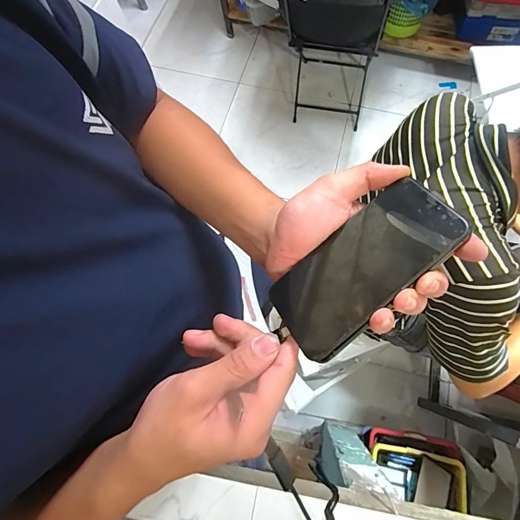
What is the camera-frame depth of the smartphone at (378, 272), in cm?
25.0
